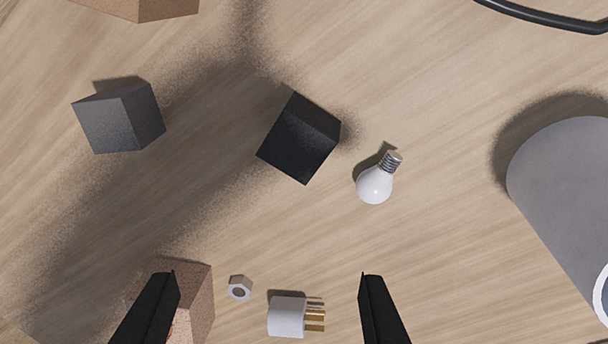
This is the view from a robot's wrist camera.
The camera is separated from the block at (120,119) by twenty-one centimetres.
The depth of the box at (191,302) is twenty-seven centimetres.
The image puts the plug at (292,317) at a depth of twenty-eight centimetres.
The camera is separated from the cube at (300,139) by twenty centimetres.
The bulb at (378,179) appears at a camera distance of twenty-two centimetres.
